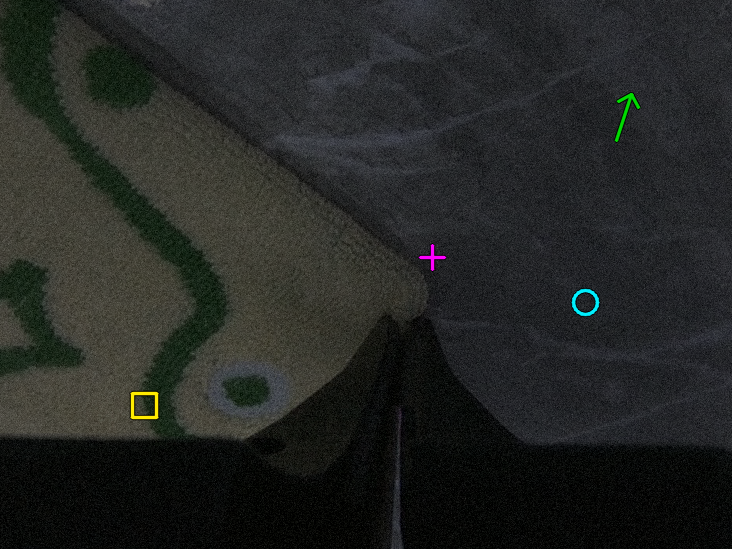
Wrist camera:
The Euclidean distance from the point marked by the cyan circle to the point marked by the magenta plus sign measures 4.0 centimetres.
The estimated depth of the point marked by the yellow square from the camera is 16.5 centimetres.
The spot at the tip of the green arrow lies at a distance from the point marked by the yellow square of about 13.9 centimetres.
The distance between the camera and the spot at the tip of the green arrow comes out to 11.8 centimetres.
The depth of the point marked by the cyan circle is 14.5 centimetres.
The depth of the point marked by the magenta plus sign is 14.1 centimetres.
